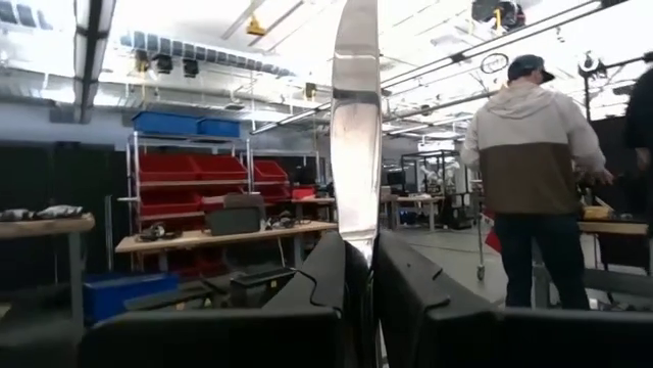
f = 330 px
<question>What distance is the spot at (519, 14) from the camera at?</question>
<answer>3.67 meters</answer>
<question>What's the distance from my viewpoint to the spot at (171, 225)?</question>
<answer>3.20 meters</answer>
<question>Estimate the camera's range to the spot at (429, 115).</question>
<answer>5.68 meters</answer>
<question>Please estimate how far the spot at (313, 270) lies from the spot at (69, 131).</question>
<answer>4.99 meters</answer>
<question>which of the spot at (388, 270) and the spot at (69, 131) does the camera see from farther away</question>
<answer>the spot at (69, 131)</answer>
